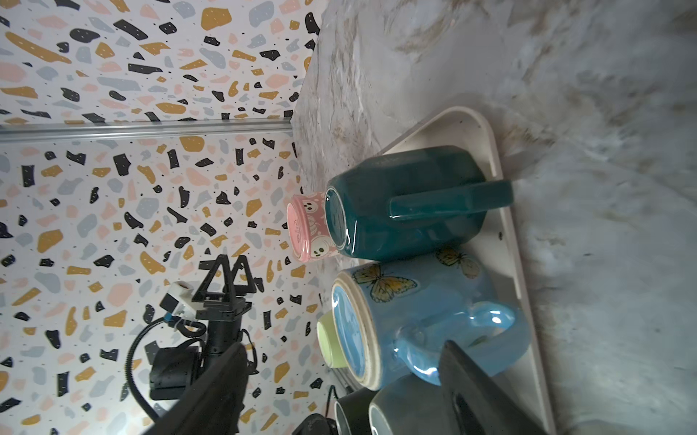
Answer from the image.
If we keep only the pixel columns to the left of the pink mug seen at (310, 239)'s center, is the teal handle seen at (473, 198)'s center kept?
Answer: No.
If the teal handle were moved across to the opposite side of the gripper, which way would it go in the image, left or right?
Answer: Left.
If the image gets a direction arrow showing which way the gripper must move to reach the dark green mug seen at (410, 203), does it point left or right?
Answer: Right.
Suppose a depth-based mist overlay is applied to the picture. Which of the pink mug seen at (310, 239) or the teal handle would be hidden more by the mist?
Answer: The pink mug.
